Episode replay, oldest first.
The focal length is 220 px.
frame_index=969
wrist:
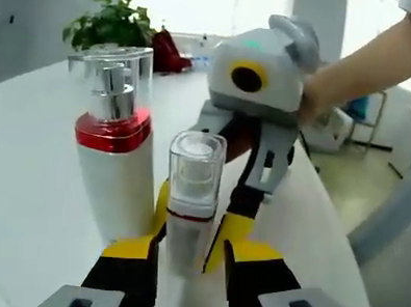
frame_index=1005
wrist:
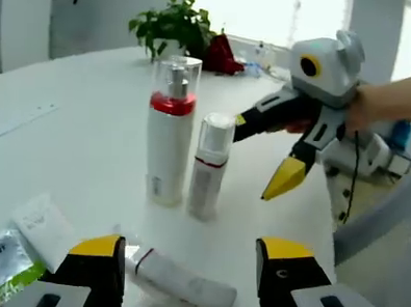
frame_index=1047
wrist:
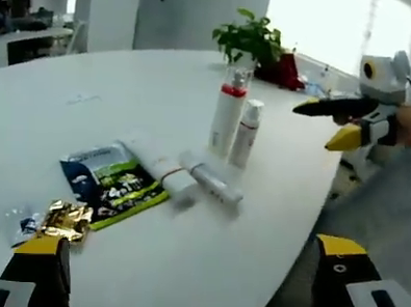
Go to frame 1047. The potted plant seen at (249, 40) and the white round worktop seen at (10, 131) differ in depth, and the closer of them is the white round worktop.
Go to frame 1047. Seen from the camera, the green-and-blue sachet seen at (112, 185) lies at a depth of 0.3 m.
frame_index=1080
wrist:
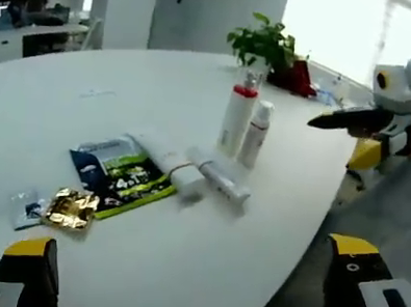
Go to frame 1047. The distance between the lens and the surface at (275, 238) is 0.3 m.
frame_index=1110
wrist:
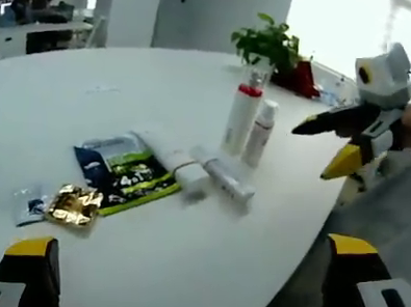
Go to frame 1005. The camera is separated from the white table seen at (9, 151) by 0.3 m.
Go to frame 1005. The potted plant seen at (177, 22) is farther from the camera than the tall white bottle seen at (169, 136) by 0.6 m.
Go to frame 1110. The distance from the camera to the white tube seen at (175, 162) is 0.3 m.
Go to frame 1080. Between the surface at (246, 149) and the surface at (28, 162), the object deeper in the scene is the surface at (246, 149).
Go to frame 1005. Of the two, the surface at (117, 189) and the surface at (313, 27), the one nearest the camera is the surface at (117, 189).
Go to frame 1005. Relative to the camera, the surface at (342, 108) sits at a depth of 0.2 m.
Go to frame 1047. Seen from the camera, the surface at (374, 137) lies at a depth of 0.2 m.
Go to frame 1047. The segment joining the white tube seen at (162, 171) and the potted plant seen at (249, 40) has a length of 0.9 m.
